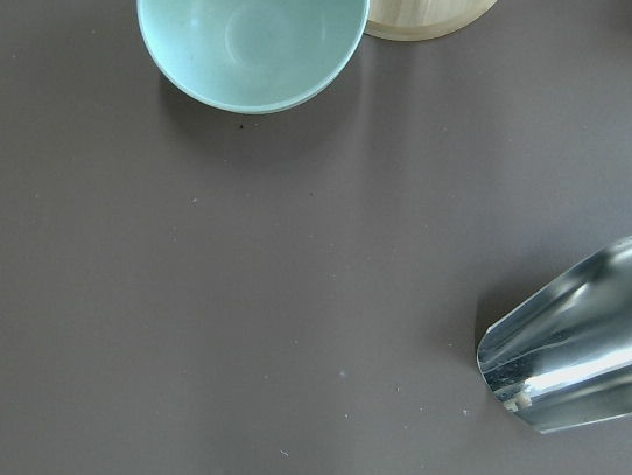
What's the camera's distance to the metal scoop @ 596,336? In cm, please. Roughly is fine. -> 33 centimetres
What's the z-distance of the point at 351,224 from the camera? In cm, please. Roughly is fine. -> 36 centimetres
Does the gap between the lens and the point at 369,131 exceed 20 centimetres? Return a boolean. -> true
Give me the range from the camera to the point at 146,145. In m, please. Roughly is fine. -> 0.37 metres
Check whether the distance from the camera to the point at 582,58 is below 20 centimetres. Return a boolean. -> false
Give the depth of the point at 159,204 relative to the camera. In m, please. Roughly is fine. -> 0.36 metres
